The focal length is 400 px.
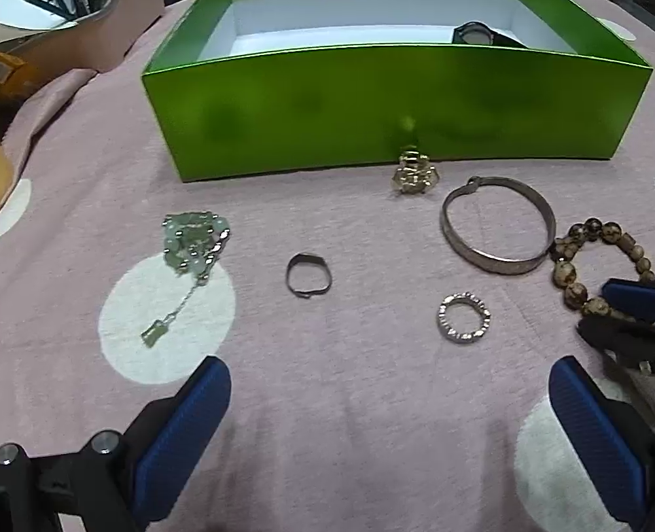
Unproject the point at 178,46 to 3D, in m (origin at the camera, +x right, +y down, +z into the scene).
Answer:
(-0.093, -0.126, 0.201)

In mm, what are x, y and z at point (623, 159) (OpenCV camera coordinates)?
(199, -72, 212)

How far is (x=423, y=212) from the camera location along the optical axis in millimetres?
197

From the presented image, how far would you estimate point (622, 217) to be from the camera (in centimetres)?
18.4

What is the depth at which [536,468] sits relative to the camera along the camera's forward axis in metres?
0.122

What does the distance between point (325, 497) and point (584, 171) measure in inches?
8.96

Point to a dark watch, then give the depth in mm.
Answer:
(477, 35), 264 mm

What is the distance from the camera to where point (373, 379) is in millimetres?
151

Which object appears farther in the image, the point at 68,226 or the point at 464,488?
the point at 68,226

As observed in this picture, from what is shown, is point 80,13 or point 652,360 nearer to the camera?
point 652,360

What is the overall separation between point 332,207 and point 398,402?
0.336 ft

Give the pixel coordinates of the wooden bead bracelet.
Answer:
(583, 234)

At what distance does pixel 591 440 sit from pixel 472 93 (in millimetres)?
165

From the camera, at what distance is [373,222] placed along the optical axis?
195mm

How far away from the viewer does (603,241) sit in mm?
177

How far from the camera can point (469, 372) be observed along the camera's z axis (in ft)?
0.487

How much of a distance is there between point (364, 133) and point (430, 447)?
0.495 feet

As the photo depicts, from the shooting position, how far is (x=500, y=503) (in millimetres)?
117

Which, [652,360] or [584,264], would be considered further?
[584,264]

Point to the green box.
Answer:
[395,112]
